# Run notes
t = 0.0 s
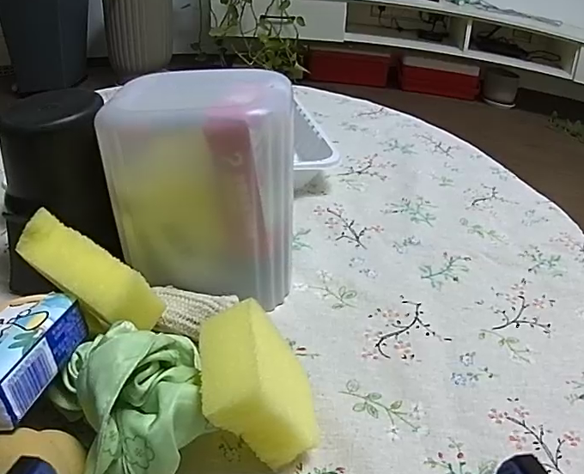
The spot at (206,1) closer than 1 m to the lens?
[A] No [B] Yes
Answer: [A]
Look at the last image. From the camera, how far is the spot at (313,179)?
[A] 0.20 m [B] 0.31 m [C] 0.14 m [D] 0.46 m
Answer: [D]
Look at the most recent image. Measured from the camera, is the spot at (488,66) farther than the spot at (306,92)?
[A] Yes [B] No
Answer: [A]
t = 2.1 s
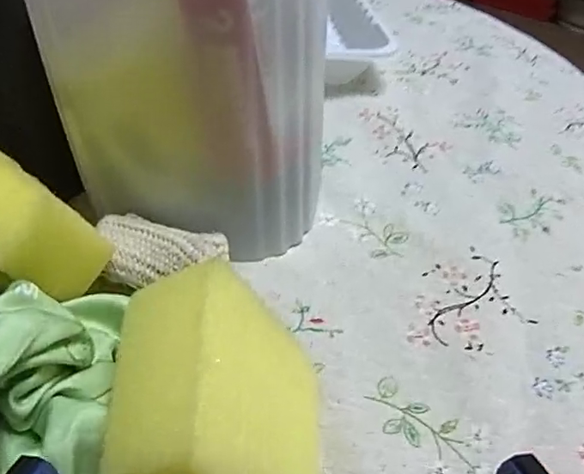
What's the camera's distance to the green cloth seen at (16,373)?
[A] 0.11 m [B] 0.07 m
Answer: [A]
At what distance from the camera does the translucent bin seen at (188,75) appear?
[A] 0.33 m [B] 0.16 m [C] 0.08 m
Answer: [B]
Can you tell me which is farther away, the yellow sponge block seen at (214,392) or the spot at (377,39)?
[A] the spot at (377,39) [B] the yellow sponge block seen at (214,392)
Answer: [A]
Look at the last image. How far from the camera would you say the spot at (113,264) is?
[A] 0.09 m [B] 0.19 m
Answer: [B]
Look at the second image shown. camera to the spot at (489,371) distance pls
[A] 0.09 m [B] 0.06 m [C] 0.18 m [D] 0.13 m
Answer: [C]
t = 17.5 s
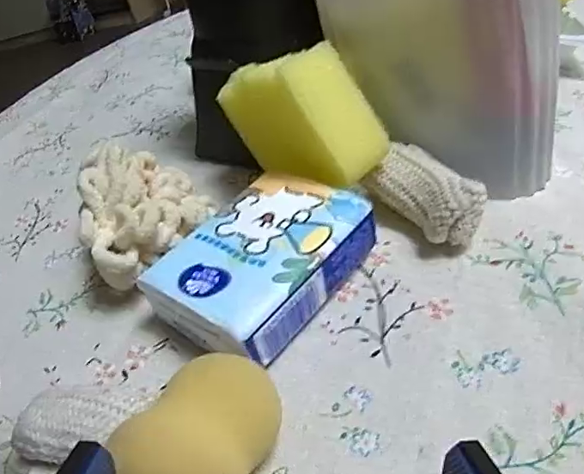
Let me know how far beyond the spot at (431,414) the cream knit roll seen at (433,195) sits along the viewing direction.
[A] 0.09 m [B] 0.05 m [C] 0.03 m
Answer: [B]
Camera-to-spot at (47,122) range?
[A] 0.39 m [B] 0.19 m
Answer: [A]
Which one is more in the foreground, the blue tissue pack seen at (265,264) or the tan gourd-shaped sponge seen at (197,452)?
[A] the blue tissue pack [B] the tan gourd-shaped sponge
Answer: [B]
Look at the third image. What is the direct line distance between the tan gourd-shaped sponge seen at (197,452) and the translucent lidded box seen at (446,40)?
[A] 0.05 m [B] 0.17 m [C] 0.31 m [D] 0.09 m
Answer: [B]
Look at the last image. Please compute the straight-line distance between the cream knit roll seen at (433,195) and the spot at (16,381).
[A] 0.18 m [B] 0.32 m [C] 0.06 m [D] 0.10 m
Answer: [A]
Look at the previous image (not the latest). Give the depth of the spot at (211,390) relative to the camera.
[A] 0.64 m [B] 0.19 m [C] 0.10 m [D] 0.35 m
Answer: [C]
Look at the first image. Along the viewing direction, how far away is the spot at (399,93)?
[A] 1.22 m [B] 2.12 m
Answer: [B]
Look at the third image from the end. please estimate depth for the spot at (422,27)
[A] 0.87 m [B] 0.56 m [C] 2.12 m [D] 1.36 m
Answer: [C]
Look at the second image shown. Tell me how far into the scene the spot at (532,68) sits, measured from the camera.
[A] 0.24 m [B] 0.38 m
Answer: [B]
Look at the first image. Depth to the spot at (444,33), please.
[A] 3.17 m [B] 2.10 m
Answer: [B]
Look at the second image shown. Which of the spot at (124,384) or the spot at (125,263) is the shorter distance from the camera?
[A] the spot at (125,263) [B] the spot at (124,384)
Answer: [B]
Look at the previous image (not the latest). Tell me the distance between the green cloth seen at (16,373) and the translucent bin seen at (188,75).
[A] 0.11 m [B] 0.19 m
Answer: [A]
